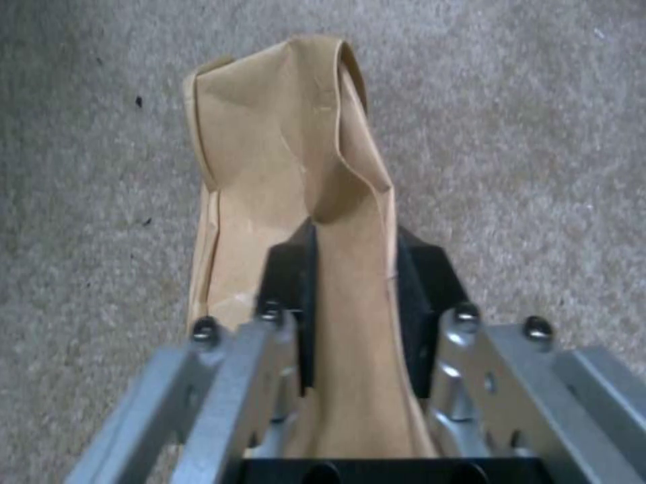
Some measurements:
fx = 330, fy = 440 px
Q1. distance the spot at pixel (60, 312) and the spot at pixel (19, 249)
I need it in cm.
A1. 3.0

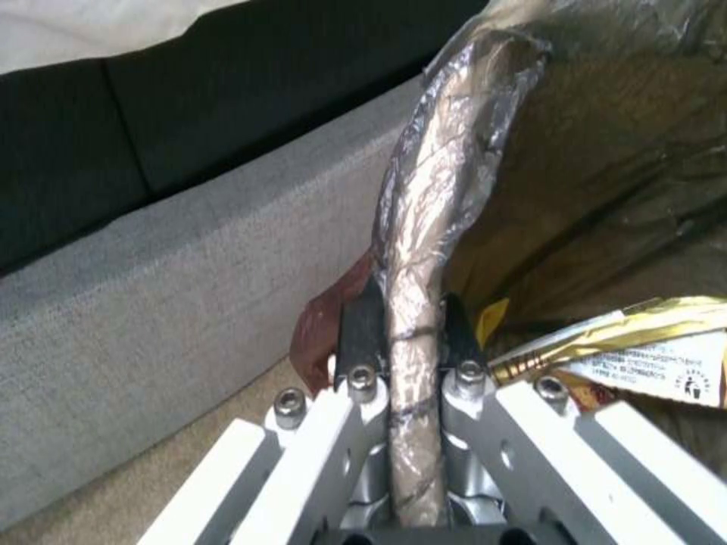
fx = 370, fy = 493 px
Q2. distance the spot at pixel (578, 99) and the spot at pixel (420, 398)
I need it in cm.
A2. 10.5

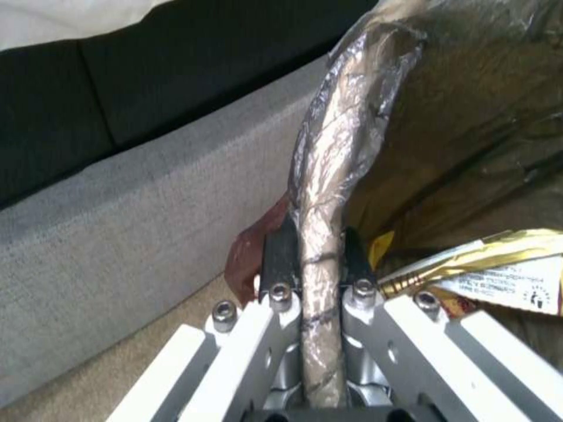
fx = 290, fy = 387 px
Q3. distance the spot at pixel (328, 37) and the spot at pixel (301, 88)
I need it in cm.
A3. 8.7

